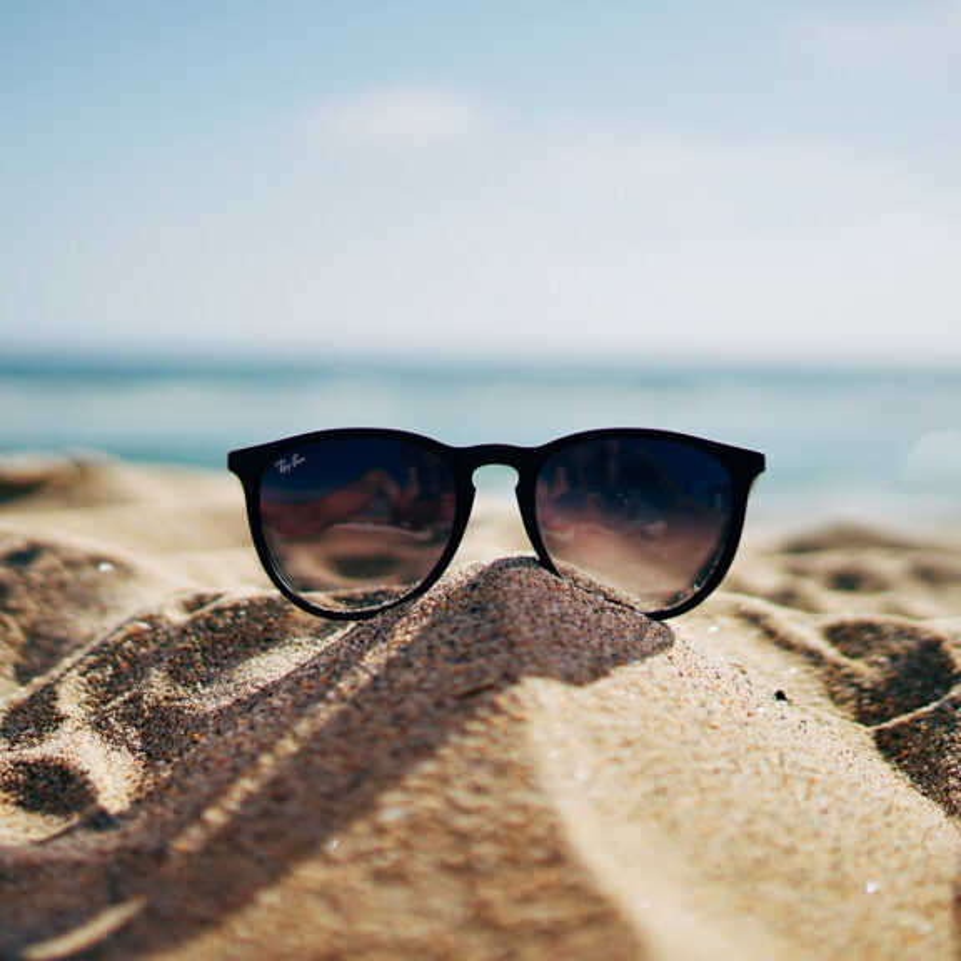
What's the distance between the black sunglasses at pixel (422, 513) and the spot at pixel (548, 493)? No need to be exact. 3 cm
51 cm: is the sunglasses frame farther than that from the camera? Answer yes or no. no
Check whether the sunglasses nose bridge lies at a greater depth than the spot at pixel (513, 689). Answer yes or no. yes
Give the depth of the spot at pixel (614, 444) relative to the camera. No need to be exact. 33 cm
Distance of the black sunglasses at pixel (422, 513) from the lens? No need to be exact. 33 cm
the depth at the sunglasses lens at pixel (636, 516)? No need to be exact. 33 cm
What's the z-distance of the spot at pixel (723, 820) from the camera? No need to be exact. 25 cm
